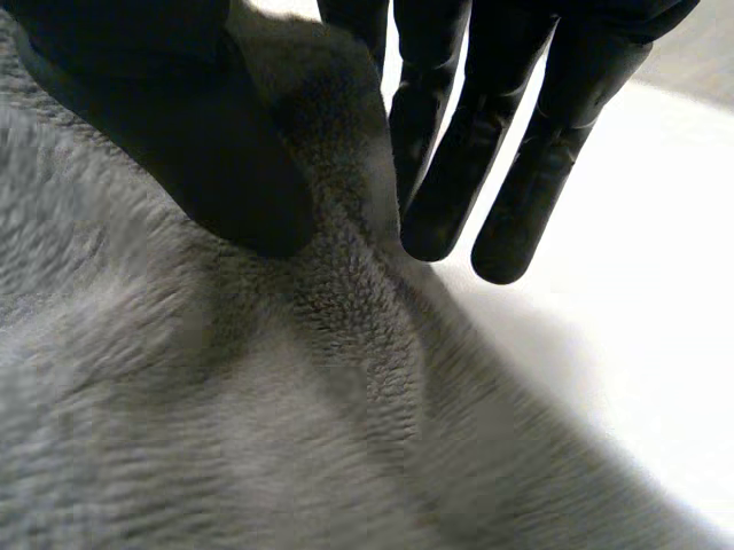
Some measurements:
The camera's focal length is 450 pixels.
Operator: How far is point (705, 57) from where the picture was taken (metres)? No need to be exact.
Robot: About 0.52 metres from the camera.
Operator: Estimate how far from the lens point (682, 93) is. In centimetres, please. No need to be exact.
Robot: 54 centimetres, roughly.
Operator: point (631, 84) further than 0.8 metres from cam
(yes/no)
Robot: No
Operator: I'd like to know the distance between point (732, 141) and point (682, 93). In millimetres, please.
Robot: 142 millimetres
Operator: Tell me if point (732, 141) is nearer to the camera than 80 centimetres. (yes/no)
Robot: Yes
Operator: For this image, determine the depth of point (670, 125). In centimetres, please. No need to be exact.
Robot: 46 centimetres from the camera.
